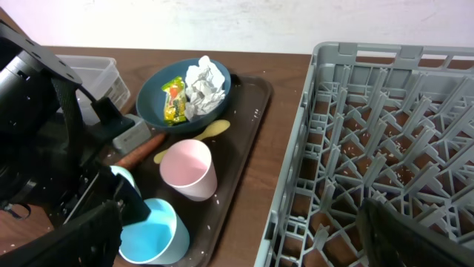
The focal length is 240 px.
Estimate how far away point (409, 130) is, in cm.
37.7
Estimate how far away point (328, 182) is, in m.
0.34
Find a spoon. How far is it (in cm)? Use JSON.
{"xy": [216, 128], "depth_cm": 46.8}
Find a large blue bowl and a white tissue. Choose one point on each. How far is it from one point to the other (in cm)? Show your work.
Large blue bowl: pixel (152, 96), depth ≈ 53.1 cm
White tissue: pixel (204, 78), depth ≈ 50.1 cm
Gap in the image plane ≈ 12.4 cm
Depth gap = 53.1 - 50.1 = 3.0 cm
Total distance = √(gap in the image plane² + depth gap²) = √(12.4² + 3.0²) = 12.8 cm
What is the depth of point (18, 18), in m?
0.78
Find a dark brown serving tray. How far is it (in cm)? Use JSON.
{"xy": [203, 214], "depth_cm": 37.9}
